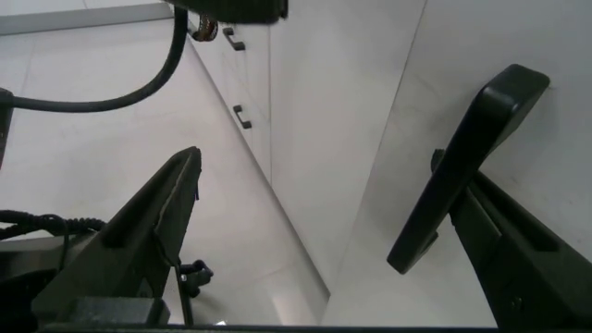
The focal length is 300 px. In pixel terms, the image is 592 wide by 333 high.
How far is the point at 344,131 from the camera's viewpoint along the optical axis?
38.0 centimetres

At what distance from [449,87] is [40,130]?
1.345 m

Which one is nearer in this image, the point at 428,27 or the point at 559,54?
the point at 559,54

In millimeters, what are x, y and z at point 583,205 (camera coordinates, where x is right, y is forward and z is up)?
(159, 165, -23)

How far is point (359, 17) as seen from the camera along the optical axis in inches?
11.89

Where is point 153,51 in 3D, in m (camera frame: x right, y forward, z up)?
(-0.707, 1.500, 0.566)

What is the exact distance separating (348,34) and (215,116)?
91.8 centimetres

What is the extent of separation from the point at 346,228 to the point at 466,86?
10.73 inches

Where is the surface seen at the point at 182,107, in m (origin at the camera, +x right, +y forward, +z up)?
(-0.444, 1.197, 0.226)

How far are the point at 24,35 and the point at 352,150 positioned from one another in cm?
201.6

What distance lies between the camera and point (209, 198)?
0.900 meters

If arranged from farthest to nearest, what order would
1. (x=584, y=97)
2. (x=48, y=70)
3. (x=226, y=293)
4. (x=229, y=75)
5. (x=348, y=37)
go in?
1. (x=48, y=70)
2. (x=229, y=75)
3. (x=226, y=293)
4. (x=348, y=37)
5. (x=584, y=97)

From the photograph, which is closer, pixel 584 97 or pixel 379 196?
pixel 584 97

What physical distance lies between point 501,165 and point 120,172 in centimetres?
102.2

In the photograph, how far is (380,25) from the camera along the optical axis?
27.8 centimetres

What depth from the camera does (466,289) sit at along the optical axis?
0.258 m

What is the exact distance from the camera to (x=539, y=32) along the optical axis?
16.5 centimetres

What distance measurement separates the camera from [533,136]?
0.589 feet

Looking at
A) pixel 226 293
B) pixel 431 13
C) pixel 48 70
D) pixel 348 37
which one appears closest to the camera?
pixel 431 13

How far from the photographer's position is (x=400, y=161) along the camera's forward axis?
0.295m

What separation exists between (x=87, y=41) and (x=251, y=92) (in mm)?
1350

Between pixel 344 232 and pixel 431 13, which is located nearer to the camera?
pixel 431 13

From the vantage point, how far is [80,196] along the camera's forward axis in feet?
2.902
